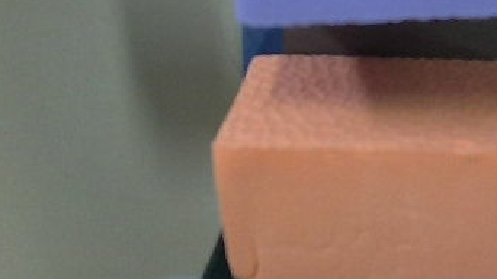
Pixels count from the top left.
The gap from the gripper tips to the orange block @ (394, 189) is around 5 centimetres.
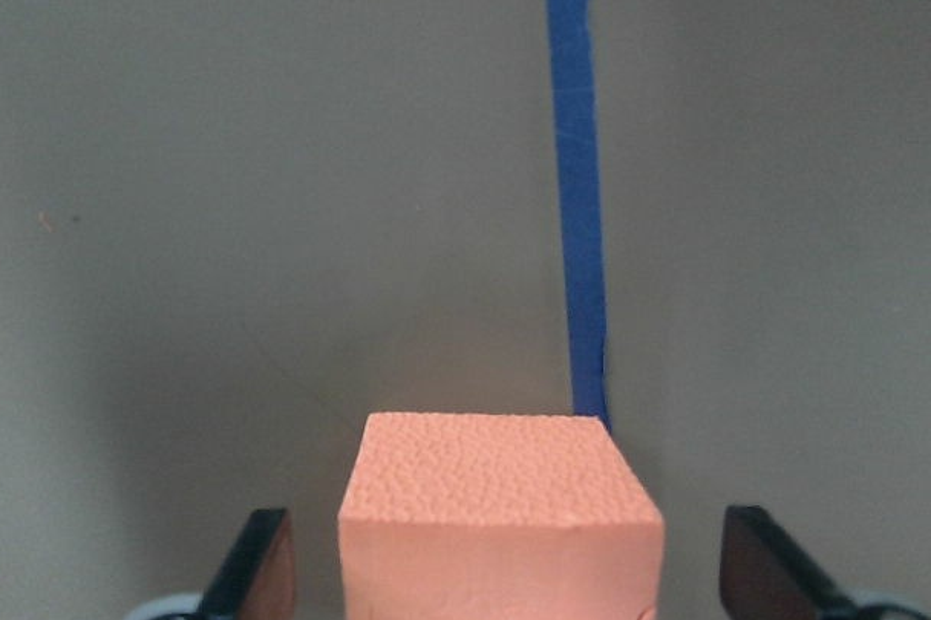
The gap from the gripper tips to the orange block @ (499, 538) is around 3 centimetres.
